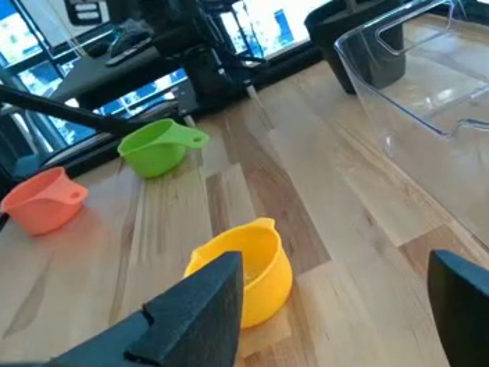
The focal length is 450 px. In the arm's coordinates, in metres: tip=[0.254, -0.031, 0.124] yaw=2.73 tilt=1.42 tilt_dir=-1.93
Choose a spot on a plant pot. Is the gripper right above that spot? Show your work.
Plant pot: pixel (332, 22)
Going straight down, the gripper lands: below the picture
Gap right in the picture ≈ 0.020 m
Gap up in the picture ≈ 0.441 m
Picture right, in the arm's axes = (cos(yaw), sin(yaw)) = (cos(2.73), sin(2.73)) = (-0.916, 0.400)
Picture up, in the arm's axes = (-sin(yaw), cos(yaw)) = (-0.400, -0.916)
Move = gap right × picture right + gap up × picture up = 0.020 × (-0.916, 0.400) + 0.441 × (-0.400, -0.916) = (-0.195, -0.396) m
New position = tip + move = (0.254, -0.031) + (-0.195, -0.396) = (0.059, -0.427) m
Distance to move = √((-0.195)² + (-0.396)²) = 0.441 m
Lined up (within 0.02 m)? 0.441 ≥ 0.02, so no
